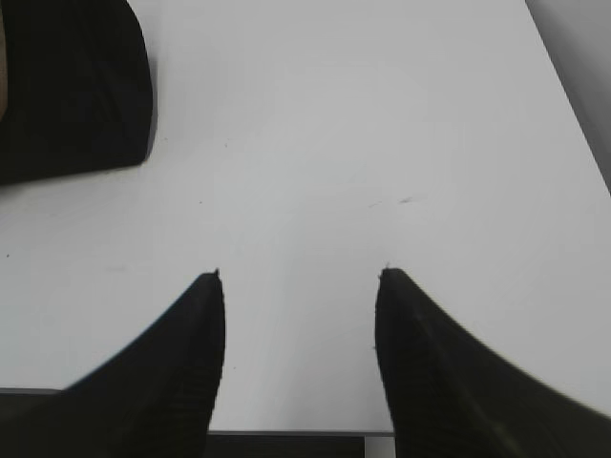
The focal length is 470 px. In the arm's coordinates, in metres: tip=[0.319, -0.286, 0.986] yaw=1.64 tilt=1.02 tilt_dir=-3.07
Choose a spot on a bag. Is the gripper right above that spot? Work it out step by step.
Bag: pixel (79, 112)
Where the gripper would land: (302, 442)
Offset right in the picture ≈ -0.172 m
Offset up in the picture ≈ 0.228 m
Picture right, in the arm's axes = (cos(yaw), sin(yaw)) = (cos(1.64), sin(1.64)) = (-0.069, 0.998)
Picture up, in the arm's axes = (-sin(yaw), cos(yaw)) = (-0.998, -0.069)
Move = offset right · picture right + offset up · picture up = -0.172 · (-0.069, 0.998) + 0.228 · (-0.998, -0.069) = (-0.216, -0.187) m
Target = tip + move = (0.319, -0.286) + (-0.216, -0.187) = (0.103, -0.473) m
Distance to move = √((-0.216)² + (-0.187)²) = 0.286 m
Lined up (within 0.02 m)? 0.286 ≥ 0.02, so no
